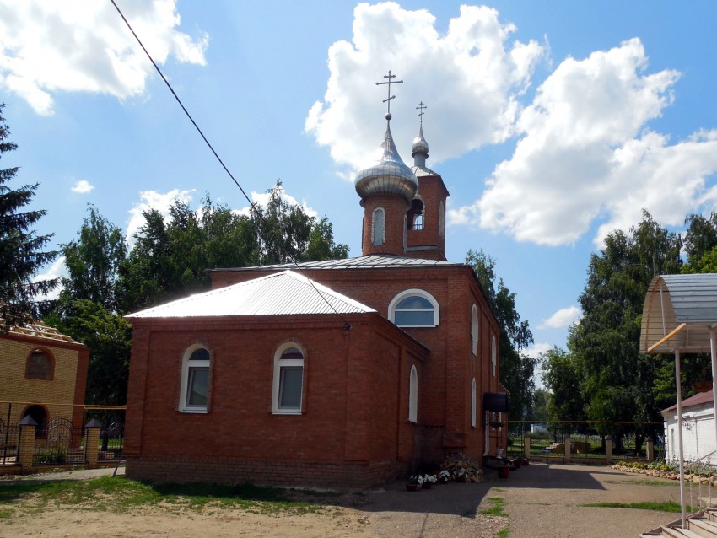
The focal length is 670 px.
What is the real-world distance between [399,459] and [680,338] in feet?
25.5

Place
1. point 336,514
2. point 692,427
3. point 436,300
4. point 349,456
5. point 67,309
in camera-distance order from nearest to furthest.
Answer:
point 336,514, point 349,456, point 436,300, point 692,427, point 67,309

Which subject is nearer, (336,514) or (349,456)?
(336,514)

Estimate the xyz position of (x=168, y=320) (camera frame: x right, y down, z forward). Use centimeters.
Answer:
(-402, 110, 1409)

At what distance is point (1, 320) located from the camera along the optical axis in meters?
17.1

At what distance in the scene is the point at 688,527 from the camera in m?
8.12

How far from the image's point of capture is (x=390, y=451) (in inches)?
564

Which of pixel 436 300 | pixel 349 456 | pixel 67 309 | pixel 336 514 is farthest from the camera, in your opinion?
pixel 67 309

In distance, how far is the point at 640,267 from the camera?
34688mm

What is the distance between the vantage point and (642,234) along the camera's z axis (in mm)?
35000

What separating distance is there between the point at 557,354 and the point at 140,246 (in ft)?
92.8

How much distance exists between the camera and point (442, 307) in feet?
59.1

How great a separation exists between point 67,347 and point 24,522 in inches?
625

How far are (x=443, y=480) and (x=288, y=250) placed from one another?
75.7 ft

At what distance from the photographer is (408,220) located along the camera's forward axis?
26.2 metres

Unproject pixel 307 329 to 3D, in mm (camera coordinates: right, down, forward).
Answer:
(-1025, 1211, 13367)

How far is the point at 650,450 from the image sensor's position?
92.2 ft

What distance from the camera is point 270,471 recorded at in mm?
12852

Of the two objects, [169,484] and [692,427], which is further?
[692,427]

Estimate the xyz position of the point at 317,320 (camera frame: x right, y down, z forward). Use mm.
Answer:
(-815, 1017, 13266)

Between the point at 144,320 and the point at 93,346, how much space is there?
61.0 ft

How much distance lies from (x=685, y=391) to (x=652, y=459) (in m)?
4.87

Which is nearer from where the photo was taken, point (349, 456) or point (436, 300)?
point (349, 456)
